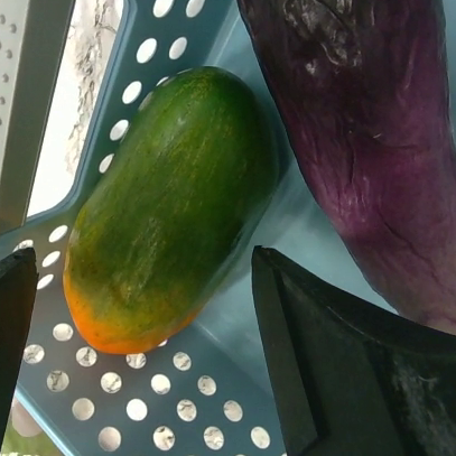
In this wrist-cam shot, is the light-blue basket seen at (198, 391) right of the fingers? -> Yes.
